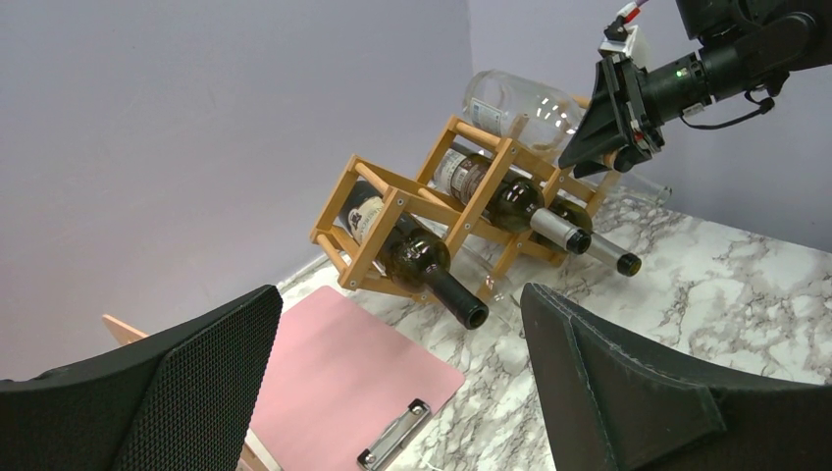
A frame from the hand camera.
Query: If the end effector travels 10 centimeters straight along where it's pointed, does it stop short of the wine rack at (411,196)? Yes or no?
Result: yes
Query: How far in the gripper's pointing direction does the pink clipboard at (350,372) lie beyond the fingertips?
Result: approximately 14.7 centimeters
Query: Looking at this frame, should the TCP go left to align with the pink clipboard? Yes or no?
Result: yes
